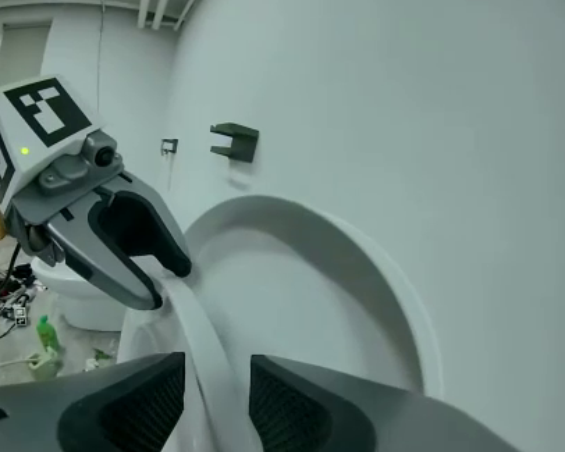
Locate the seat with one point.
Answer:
(201,366)

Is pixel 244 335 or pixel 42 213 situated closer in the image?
pixel 42 213

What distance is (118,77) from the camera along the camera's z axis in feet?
5.932

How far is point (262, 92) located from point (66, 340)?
149.3cm

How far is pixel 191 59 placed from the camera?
140.8cm

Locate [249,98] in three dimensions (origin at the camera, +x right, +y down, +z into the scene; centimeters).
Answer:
(-9.3, -45.4, 70.0)

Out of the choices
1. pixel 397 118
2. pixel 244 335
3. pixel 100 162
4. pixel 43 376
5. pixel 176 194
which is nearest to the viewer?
pixel 100 162

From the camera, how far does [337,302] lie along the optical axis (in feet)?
0.444

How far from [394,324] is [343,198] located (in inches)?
13.05

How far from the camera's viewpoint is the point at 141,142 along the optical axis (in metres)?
2.199

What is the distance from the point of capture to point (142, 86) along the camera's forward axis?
6.626ft

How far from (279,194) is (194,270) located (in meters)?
0.342

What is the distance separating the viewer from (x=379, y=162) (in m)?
0.362

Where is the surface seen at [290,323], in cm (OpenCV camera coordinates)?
(0.9, 7.4, 15.5)

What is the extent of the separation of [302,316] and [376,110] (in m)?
0.382

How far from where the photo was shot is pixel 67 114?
0.092 meters

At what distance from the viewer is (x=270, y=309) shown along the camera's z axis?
0.171 m

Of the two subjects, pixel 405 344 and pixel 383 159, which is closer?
pixel 405 344
